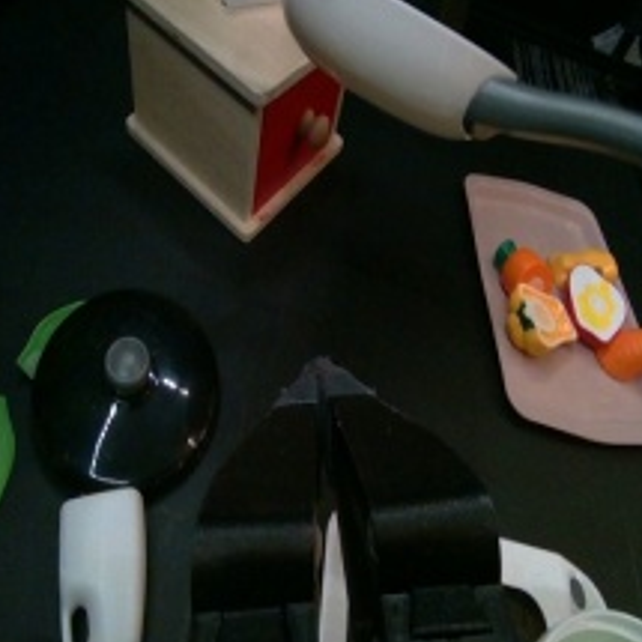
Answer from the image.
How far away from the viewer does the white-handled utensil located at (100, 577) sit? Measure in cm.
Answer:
23.5 centimetres, roughly.
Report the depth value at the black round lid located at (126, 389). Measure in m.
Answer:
The depth is 0.277 metres.
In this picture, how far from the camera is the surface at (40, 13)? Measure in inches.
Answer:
The camera is 19.0 inches from the surface at (40, 13).
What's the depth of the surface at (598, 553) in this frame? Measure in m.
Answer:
0.335 metres.
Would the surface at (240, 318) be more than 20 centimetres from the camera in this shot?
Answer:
Yes
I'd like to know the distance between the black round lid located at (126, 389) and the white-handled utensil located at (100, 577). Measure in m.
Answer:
About 0.079 metres.
